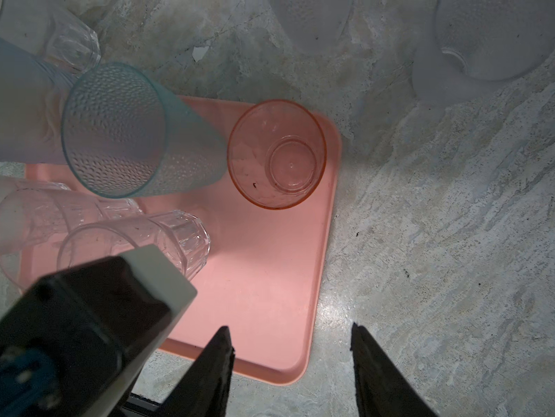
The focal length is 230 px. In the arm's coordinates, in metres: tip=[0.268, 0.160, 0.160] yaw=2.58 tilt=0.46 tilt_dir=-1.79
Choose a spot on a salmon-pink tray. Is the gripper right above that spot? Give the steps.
Salmon-pink tray: at (256, 283)
Where the gripper would land: (312, 253)
Gap right in the picture ≈ -0.061 m
Gap up in the picture ≈ -0.033 m
Picture right, in the arm's axes = (cos(yaw), sin(yaw)) = (cos(2.58), sin(2.58)) = (-0.846, 0.533)
Picture up, in the arm's axes = (-sin(yaw), cos(yaw)) = (-0.533, -0.846)
Move = gap right · picture right + gap up · picture up = -0.061 · (-0.846, 0.533) + (-0.033) · (-0.533, -0.846) = (0.069, -0.005) m
Target = tip + move = (0.268, 0.160) + (0.069, -0.005) = (0.337, 0.155) m
Length of the move = √(0.069² + (-0.005)²) = 0.069 m
Lined up (within 0.02 m)? 0.069 ≥ 0.02, so no
